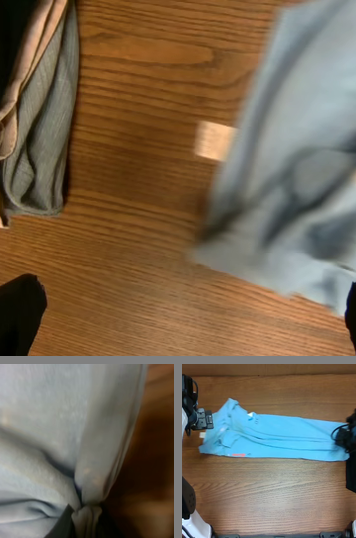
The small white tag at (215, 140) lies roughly 159 mm from the fingertips.
